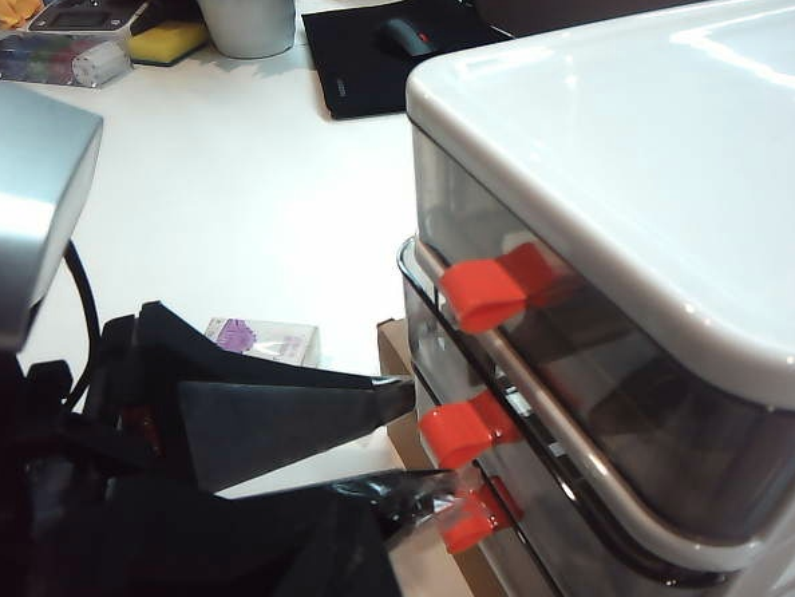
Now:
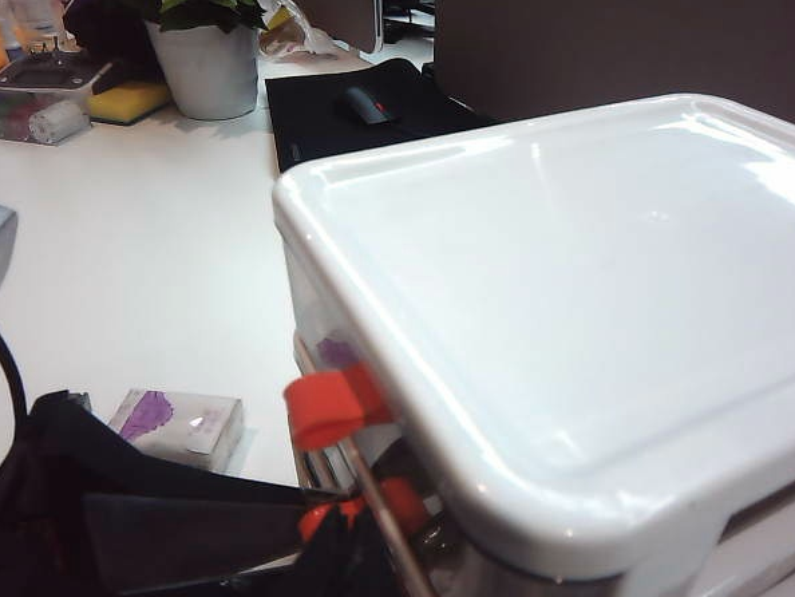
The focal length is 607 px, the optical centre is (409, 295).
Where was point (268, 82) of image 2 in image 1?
[305, 17]
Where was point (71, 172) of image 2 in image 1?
[119, 114]
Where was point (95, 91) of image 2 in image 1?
[134, 32]
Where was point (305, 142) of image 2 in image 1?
[350, 76]
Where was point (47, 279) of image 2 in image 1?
[111, 218]
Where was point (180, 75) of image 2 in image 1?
[218, 12]
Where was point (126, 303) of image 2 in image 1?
[191, 239]
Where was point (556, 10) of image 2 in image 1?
out of view
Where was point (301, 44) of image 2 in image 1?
out of view
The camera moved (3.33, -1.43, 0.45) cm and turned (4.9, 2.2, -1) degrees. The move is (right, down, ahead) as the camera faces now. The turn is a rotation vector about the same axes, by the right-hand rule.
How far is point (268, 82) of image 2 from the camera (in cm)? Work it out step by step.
In image 1: (305, 17)
Lens distortion: small
Corrected for the turn = (305, 17) rotated by (-4.9, -2.2, 1) degrees = (289, 74)
Disparity in x = 289 − 268 = 21 px
Pixels from centre = 289 − 409 = -120 px
Depth = (focal length × move right − pixels from centre × move ahead) ÷ disparity = (607 × 3.33 − (-120) × 0.45) ÷ 21 = (2021.31 − (-54)) ÷ 21 = 2075.31 ÷ 21 = 98.8 cm
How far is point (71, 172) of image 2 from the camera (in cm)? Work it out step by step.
In image 1: (119, 114)
Lens distortion: small
Corrected for the turn = (119, 114) rotated by (-4.9, -2.2, 1) degrees = (99, 161)
Disparity in x = 99 − 71 = 28 px
Pixels from centre = 99 − 409 = -310 px
Depth = (focal length × move right − pixels from centre × move ahead) ÷ disparity = (607 × 3.33 − (-310) × 0.45) ÷ 28 = (2021.31 − (-139.5)) ÷ 28 = 2160.81 ÷ 28 = 77.2 cm
